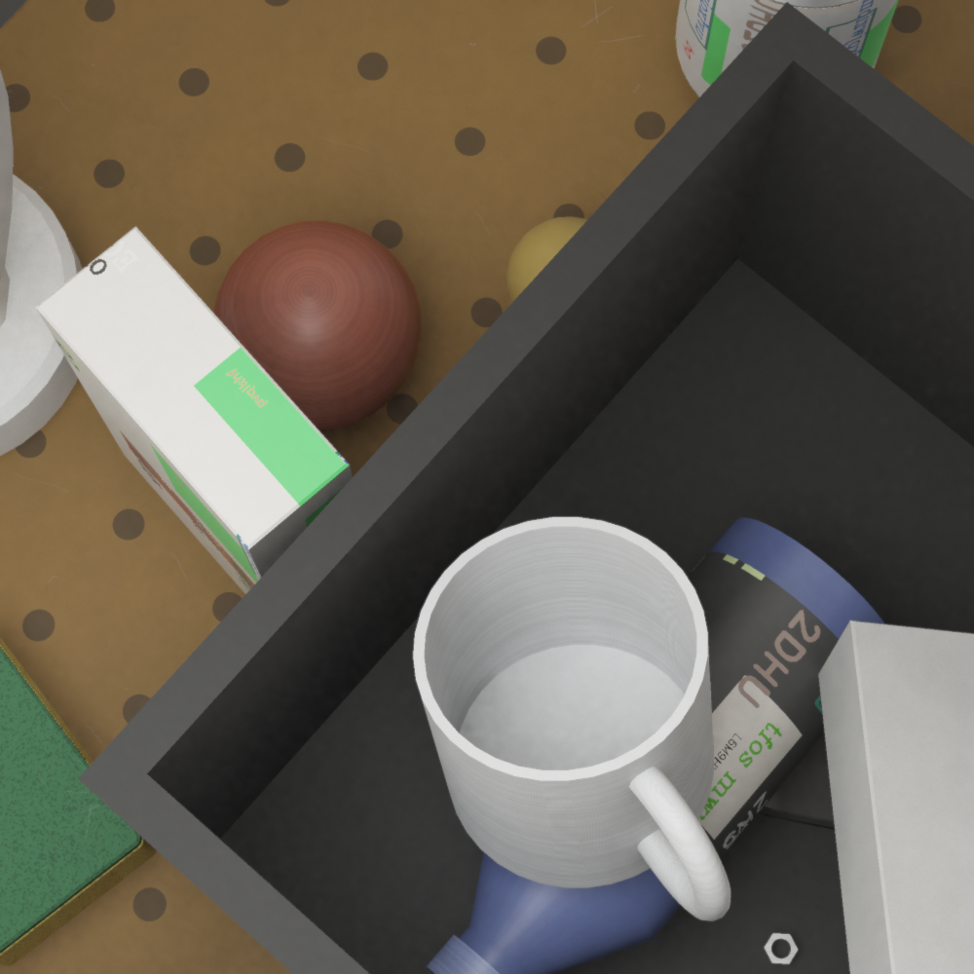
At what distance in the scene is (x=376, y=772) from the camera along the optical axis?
79.5 centimetres

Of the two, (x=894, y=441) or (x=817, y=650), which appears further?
(x=894, y=441)

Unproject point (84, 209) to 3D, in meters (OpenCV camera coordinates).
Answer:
(-0.146, -0.100, 0.850)

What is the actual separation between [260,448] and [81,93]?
258 mm

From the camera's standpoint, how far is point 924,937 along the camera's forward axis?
64.8 centimetres

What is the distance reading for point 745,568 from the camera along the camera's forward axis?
0.741 m

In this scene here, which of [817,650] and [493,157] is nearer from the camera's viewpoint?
[817,650]

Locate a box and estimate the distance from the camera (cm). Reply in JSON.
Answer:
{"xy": [193, 408], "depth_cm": 66.0}

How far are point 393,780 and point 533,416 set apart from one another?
14.6cm

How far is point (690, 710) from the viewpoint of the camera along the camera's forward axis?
0.639 meters

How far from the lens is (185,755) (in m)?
0.652

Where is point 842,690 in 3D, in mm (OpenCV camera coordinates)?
(107, 61, 708)

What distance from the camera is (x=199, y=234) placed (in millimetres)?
847

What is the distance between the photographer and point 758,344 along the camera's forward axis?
832mm

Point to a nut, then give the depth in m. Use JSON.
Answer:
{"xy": [791, 949], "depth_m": 0.774}

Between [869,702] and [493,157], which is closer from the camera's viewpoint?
[869,702]

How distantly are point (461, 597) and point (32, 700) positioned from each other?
17.0cm

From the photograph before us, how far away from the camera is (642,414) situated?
0.826 meters

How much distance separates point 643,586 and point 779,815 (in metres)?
0.137
